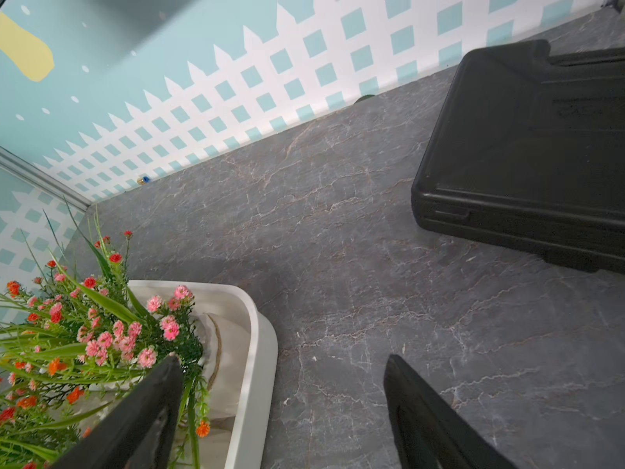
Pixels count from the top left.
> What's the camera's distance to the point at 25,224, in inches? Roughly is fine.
I'd say 25 in.
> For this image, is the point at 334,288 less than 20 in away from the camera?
yes
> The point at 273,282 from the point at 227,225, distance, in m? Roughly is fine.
Straight line: 0.14 m.
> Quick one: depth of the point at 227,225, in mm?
422 mm or so.
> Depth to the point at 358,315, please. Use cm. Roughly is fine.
28 cm from the camera.
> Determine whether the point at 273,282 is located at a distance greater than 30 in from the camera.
no
